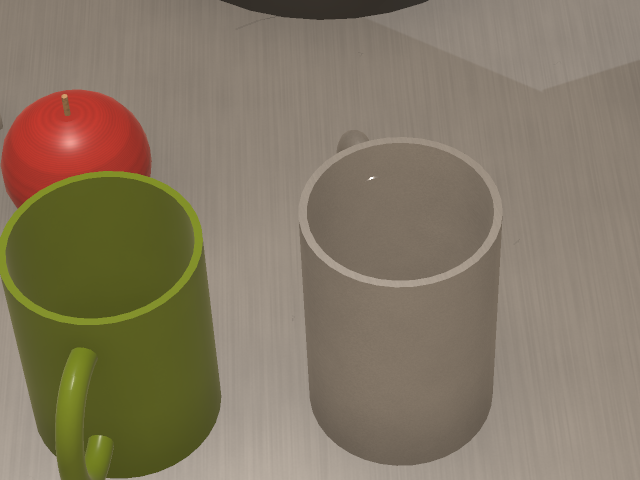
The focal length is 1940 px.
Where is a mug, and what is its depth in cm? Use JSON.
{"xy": [403, 336], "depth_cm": 68.4}
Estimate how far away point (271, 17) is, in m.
0.916
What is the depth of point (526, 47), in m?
0.896
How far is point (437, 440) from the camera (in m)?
0.734
